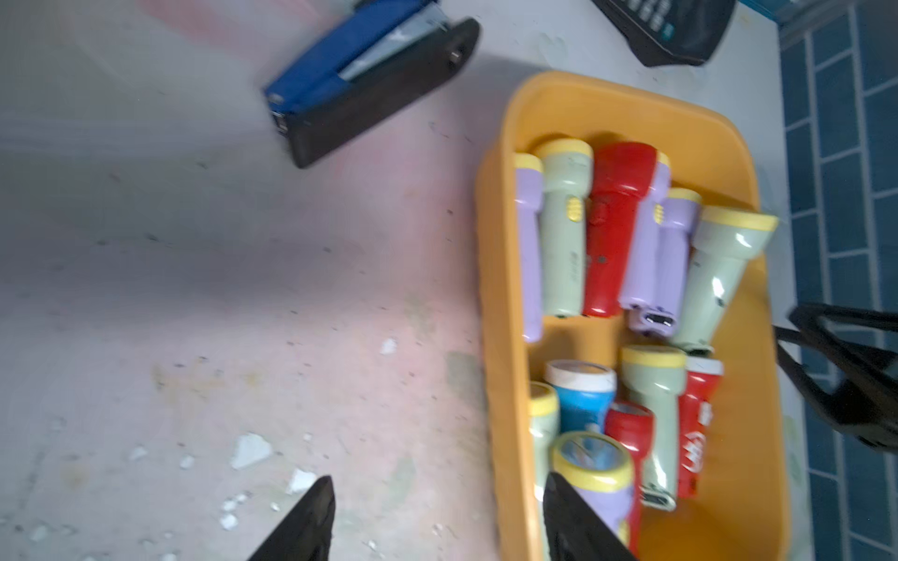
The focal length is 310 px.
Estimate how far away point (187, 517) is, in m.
0.175
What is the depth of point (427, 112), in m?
0.242
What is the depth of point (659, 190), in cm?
26.0
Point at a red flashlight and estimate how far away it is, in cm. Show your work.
Pixel: (703, 369)
Endpoints: (677, 496), (706, 358)
Apparent size = sqrt((706 - 677)^2 + (496 - 358)^2) = 141 px
Real size ≈ 11.7 cm
Depth = focal length * real size / apparent size = 310 * 11.7 / 141 = 25.7 cm
